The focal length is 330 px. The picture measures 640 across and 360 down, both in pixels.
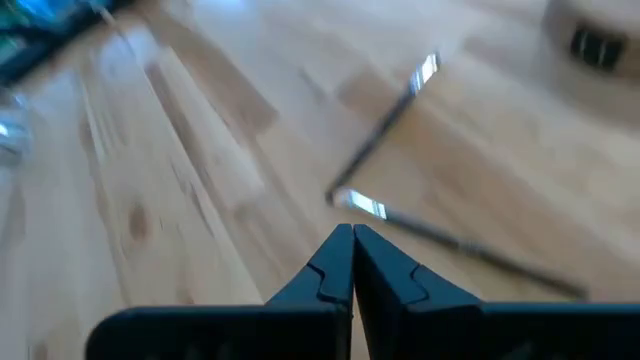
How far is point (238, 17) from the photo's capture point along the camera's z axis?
38.6 centimetres

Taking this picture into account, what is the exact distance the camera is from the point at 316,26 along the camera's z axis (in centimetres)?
32.7

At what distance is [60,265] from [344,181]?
262 millimetres

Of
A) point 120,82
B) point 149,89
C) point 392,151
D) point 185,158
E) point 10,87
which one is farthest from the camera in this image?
point 10,87

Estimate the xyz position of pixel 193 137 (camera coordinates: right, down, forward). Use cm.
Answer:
(-12.7, -4.1, 30.6)

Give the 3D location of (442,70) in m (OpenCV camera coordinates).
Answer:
(0.089, -0.084, 0.248)

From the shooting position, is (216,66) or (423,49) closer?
(423,49)

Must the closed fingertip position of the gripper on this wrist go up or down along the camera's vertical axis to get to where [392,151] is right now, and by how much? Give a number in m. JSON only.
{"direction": "up", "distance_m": 0.039}

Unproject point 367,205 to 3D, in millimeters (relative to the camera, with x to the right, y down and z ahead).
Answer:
(27, 17, 214)

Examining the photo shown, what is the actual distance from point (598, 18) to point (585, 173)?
93 mm

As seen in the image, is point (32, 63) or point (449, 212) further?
point (32, 63)

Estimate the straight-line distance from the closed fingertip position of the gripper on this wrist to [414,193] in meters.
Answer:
0.109

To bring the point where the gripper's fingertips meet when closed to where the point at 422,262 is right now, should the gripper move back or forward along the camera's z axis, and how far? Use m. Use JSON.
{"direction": "forward", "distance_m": 0.077}

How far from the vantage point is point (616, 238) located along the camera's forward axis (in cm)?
16.1

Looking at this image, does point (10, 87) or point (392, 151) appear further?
point (10, 87)

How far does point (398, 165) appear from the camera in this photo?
8.70 inches

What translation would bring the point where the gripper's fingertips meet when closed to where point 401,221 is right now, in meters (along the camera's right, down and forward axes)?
(0.036, 0.007, 0.093)

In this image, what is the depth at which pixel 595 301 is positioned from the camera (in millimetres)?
153

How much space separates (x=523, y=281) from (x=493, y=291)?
16 millimetres

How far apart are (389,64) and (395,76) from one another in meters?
0.015

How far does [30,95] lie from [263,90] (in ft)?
1.387

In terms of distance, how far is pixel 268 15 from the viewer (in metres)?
0.367

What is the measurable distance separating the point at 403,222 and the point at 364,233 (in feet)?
0.369

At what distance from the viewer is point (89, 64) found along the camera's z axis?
462 millimetres

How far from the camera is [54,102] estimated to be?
44.0cm

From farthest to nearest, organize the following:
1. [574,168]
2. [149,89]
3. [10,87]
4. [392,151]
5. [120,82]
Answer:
1. [10,87]
2. [120,82]
3. [149,89]
4. [392,151]
5. [574,168]

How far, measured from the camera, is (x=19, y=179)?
14.64 inches
